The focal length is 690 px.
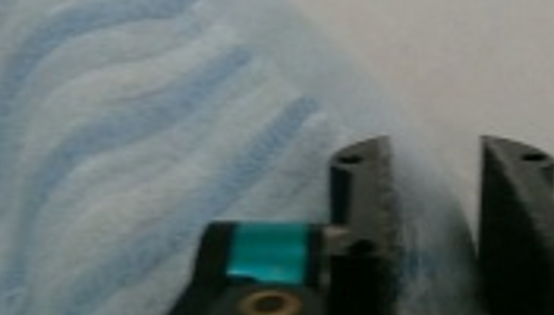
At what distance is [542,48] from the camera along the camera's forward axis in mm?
120

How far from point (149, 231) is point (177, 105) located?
20mm

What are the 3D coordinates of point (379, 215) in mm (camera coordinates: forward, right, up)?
(76, 12, -7)

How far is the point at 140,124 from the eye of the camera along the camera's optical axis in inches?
4.08

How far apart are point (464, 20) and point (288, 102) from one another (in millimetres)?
43

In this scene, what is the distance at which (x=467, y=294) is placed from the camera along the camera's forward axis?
0.089 meters

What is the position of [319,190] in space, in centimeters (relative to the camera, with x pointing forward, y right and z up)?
(9.8, 0.6, -0.5)

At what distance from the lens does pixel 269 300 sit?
0.070 meters

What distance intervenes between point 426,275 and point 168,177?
0.128ft

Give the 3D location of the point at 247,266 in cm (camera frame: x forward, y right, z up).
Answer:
(7.9, -0.3, -1.2)

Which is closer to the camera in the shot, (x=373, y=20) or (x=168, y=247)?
(x=168, y=247)

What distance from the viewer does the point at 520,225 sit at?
0.248 ft

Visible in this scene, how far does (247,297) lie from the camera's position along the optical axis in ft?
0.229

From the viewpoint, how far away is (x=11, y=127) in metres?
0.108

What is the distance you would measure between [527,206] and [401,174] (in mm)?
24

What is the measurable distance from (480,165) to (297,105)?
0.029 m

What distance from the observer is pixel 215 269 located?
7.9 centimetres

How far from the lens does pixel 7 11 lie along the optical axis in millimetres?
118

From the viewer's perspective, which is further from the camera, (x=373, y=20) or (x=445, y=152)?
(x=373, y=20)
